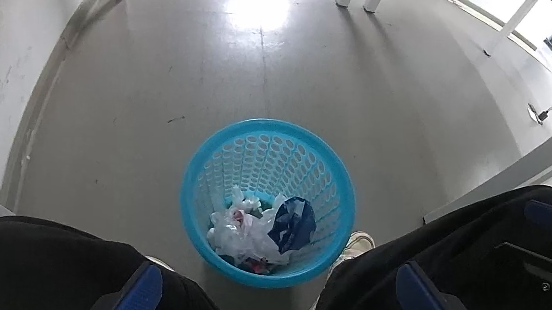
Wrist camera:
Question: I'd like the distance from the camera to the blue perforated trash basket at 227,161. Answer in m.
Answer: 0.531 m.

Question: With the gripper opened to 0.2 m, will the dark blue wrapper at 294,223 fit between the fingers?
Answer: Yes.

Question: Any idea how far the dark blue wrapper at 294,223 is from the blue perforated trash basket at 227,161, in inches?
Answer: 6.6 in.

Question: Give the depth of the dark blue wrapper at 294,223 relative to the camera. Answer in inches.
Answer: 21.0 in.

